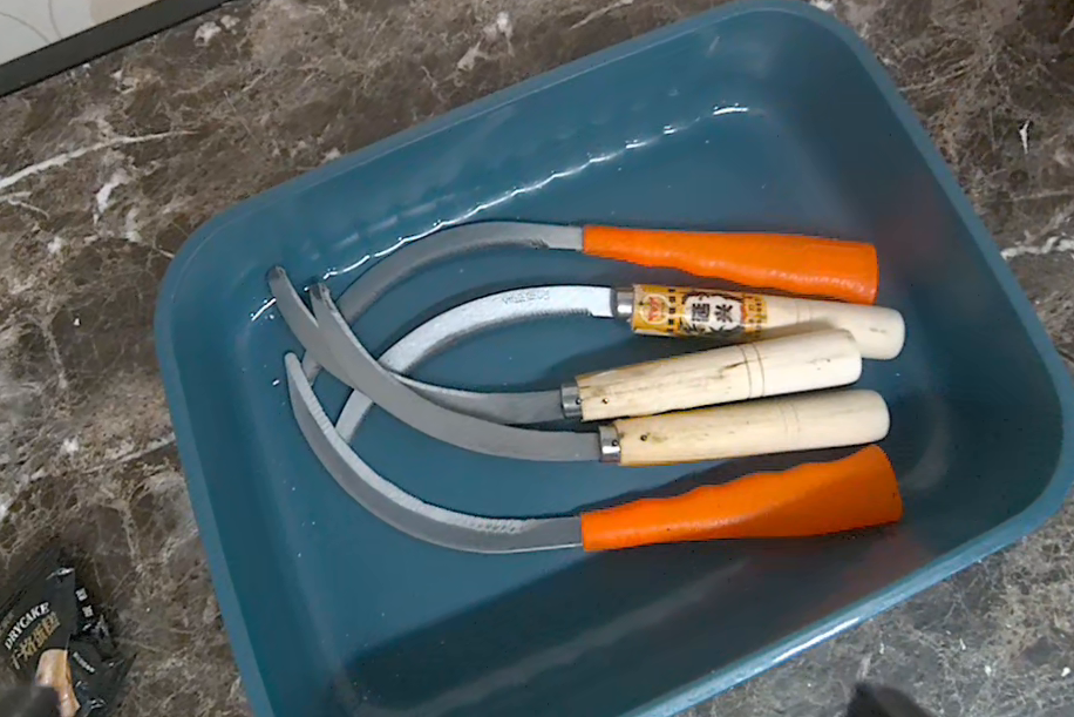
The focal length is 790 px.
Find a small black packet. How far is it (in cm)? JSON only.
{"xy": [58, 638], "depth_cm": 35.6}
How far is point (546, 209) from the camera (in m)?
0.420
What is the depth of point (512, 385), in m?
0.394
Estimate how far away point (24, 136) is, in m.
0.454
